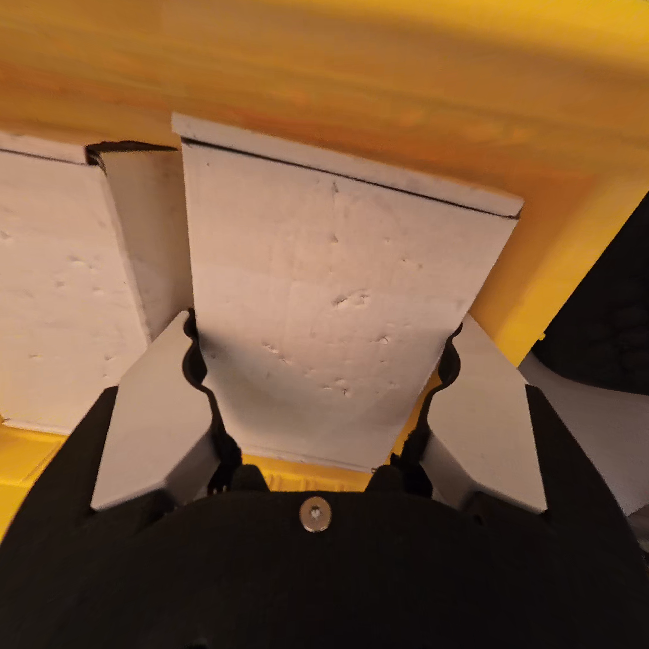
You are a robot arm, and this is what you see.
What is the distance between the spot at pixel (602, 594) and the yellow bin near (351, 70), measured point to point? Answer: 100 mm
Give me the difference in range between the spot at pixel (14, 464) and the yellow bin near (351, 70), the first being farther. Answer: 112 mm
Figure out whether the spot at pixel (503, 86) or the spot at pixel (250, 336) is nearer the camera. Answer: the spot at pixel (503, 86)
